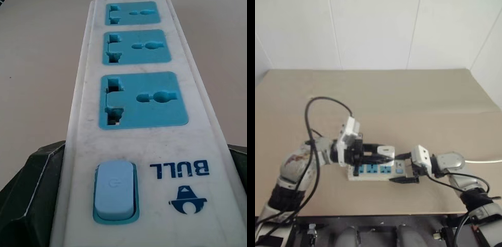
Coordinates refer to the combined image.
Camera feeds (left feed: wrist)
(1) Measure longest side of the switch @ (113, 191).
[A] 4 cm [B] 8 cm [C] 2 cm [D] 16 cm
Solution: C
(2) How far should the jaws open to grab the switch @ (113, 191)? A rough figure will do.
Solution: 1 cm
